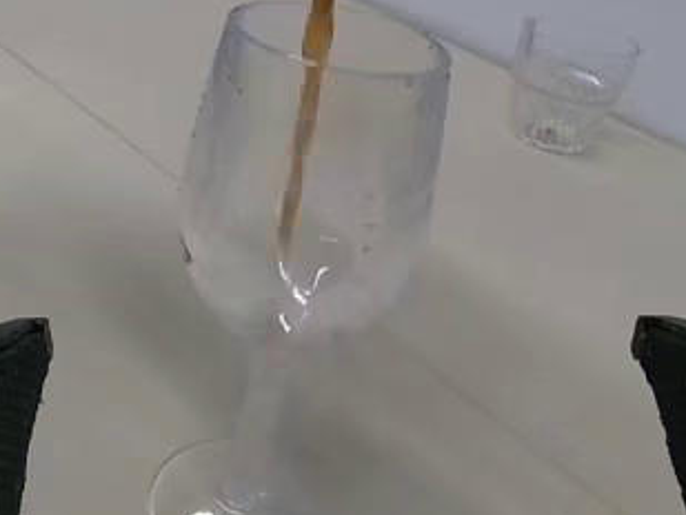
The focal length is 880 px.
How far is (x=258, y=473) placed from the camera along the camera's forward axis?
31.0 cm

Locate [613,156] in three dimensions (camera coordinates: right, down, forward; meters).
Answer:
(0.201, -0.076, 0.680)

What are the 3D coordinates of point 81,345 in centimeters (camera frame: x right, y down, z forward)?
(-11.2, 3.8, 36.5)

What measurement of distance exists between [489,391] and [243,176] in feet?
0.701

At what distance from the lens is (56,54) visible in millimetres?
630

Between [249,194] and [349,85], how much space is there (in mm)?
39

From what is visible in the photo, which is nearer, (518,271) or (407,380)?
(407,380)

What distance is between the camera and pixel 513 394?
403 mm

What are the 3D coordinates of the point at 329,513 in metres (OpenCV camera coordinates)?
(-0.005, 0.094, 0.320)

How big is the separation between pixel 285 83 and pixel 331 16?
4.4 centimetres

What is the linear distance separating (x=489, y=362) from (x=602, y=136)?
0.348 m

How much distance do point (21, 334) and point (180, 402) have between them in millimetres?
264

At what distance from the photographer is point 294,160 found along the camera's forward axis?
21.9 centimetres

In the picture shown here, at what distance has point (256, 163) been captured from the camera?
0.222m

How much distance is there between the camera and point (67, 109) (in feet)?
1.819

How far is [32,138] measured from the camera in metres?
0.512

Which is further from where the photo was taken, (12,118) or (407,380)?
(12,118)

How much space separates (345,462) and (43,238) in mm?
193

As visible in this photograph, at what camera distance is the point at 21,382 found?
9.0 centimetres

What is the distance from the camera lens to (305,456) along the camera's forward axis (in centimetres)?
34.2
